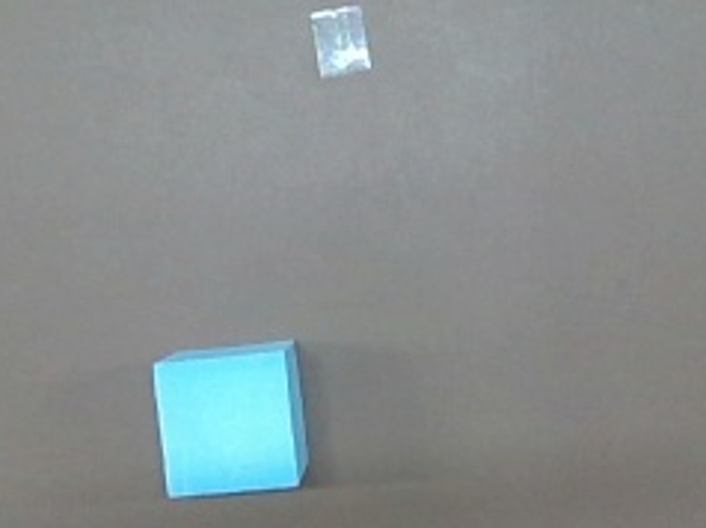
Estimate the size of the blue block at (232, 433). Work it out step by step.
Physical size ≈ 6.4 cm
Endpoints: (223, 350), (238, 489)
Apparent size = √((238 − 223)² + (489 − 350)²) = 140 px
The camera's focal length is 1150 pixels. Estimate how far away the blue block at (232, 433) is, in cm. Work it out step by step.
Depth = focal length × physical size ÷ apparent size = 1150 × 6.4 ÷ 140 = 52.6 cm
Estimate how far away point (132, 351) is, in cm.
56.3
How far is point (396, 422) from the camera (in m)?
0.564
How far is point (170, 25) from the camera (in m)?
0.535
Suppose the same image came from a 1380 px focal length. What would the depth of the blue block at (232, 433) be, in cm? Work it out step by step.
Depth = focal length × physical size ÷ apparent size = 1380 × 6.4 ÷ 140 = 63.1 cm
